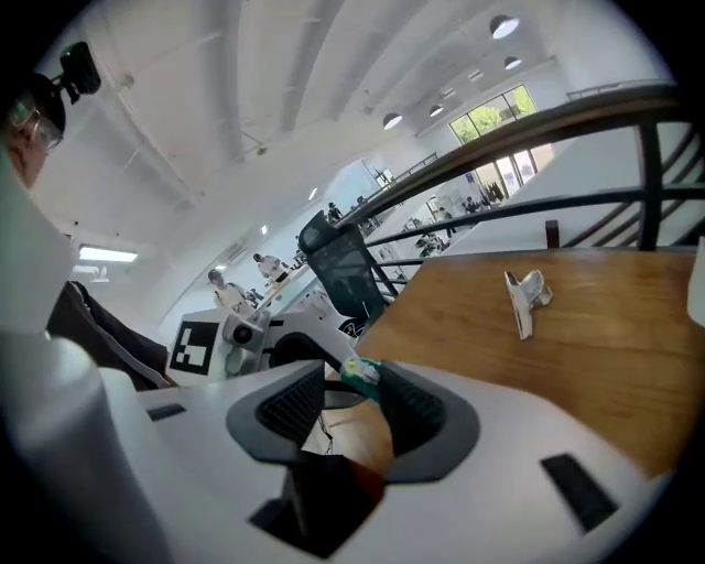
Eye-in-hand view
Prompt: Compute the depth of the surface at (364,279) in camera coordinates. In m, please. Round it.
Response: 0.93 m, roughly.

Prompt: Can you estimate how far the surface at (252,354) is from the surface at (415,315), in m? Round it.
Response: 0.41 m or so.

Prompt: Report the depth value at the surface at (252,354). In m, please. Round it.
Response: 0.14 m, roughly.

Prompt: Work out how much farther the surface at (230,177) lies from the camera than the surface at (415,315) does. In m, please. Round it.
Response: Around 2.50 m, I think.

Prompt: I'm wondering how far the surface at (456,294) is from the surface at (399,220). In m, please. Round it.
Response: My estimate is 5.22 m.

